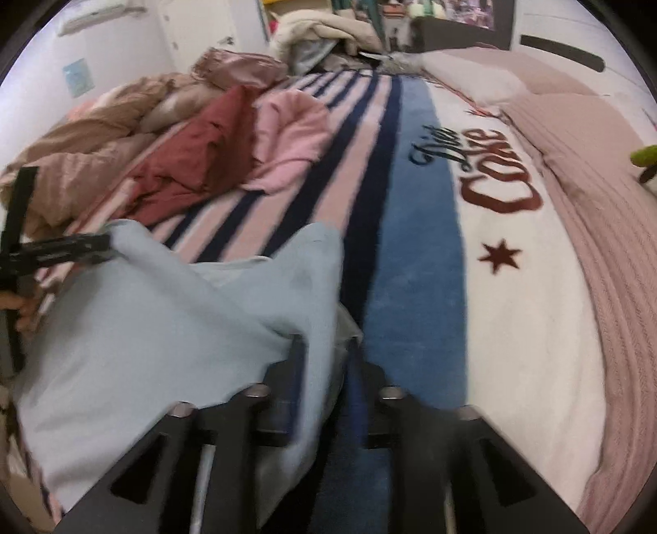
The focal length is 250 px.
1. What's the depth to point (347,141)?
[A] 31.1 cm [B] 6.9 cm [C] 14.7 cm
[A]
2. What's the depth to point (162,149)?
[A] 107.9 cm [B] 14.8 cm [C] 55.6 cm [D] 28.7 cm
[D]
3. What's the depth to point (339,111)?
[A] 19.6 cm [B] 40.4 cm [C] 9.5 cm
[B]
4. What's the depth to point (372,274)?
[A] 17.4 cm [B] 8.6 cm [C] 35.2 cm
[A]
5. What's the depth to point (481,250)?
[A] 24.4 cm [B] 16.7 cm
[B]
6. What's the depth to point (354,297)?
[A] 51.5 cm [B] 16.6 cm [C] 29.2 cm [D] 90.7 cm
[B]
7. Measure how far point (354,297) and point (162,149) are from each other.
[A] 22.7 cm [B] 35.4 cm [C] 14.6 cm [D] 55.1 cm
[B]
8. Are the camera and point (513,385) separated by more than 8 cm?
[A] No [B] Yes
[B]
